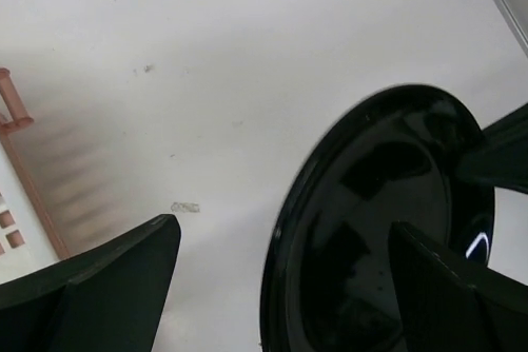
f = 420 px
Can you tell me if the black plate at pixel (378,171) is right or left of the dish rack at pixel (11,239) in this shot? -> Right
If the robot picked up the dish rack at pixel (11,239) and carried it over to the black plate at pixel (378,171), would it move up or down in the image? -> Up
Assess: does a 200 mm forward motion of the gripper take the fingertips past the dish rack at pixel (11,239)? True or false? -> True
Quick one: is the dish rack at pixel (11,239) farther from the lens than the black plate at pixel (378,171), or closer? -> Farther
